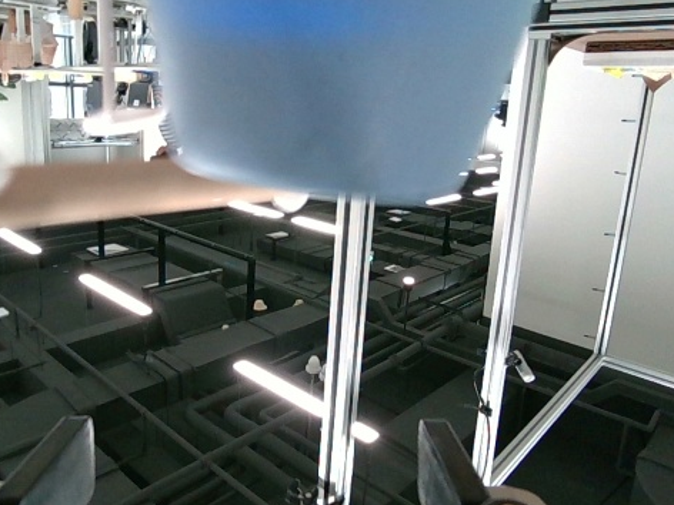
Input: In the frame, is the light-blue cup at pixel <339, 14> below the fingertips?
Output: no
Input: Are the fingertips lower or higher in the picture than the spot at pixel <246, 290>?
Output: lower
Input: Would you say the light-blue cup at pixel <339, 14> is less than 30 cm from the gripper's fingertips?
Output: yes
